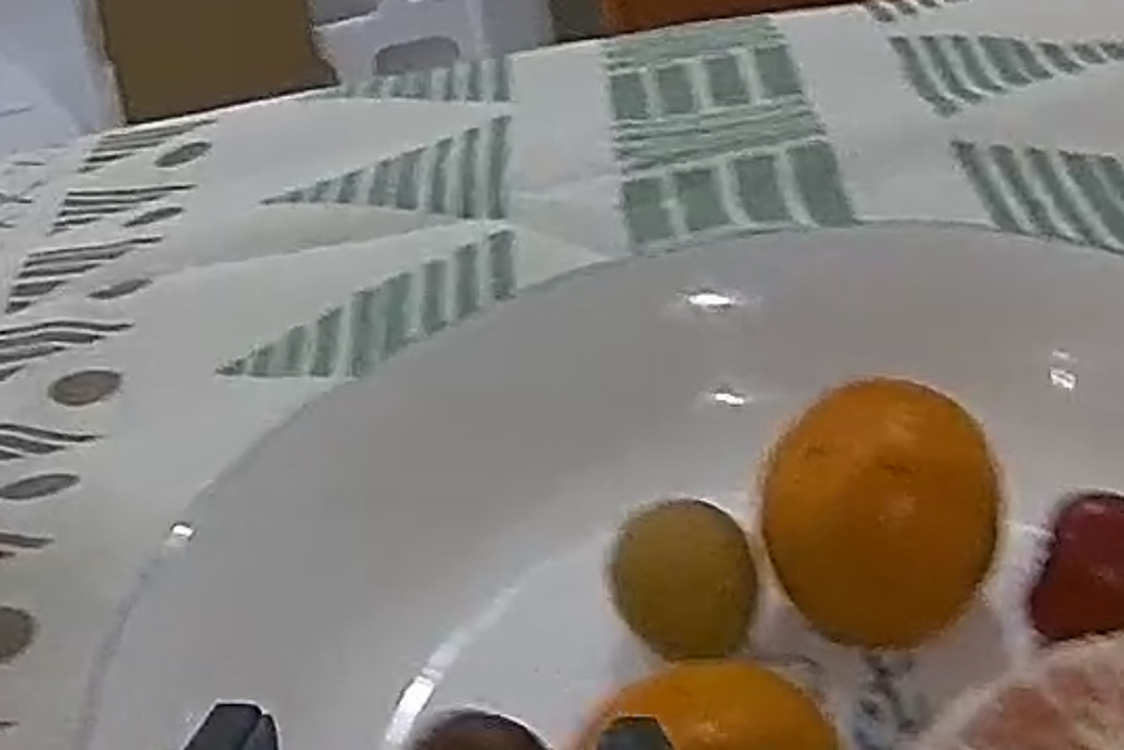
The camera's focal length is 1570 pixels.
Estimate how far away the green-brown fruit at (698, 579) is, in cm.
25.1
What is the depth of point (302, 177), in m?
0.46
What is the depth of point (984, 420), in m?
0.26
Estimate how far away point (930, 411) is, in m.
0.23
